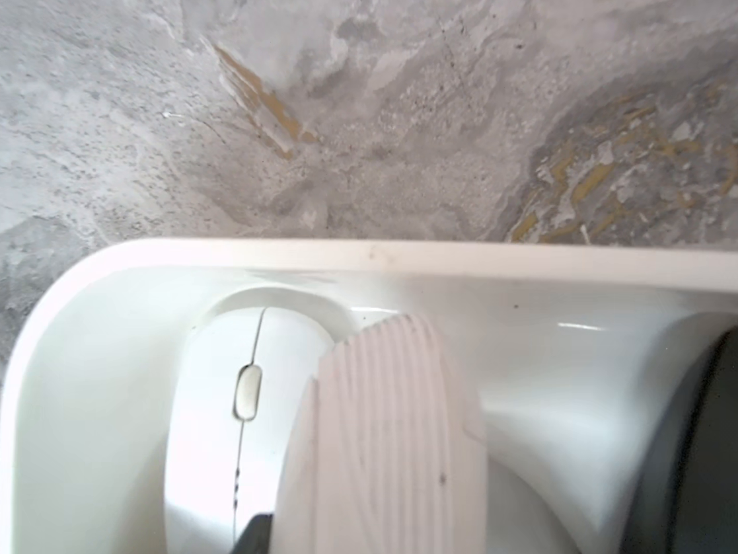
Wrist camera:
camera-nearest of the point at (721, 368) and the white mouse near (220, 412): point at (721, 368)
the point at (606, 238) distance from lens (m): 0.137
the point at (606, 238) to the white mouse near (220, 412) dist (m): 0.129
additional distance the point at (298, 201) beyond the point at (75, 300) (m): 0.057
